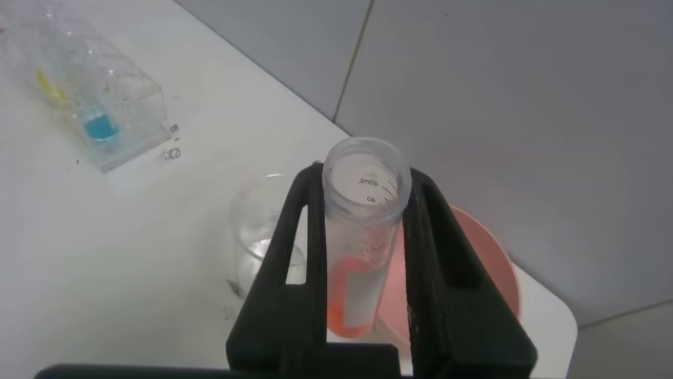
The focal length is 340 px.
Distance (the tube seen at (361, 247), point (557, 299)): 15.7 inches
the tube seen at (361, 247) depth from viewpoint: 4.6 inches
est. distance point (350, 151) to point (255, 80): 16.3 inches
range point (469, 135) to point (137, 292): 13.8 inches
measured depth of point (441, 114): 14.3 inches
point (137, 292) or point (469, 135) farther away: Point (469, 135)
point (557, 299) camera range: 15.8 inches
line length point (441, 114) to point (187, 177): 11.1 inches
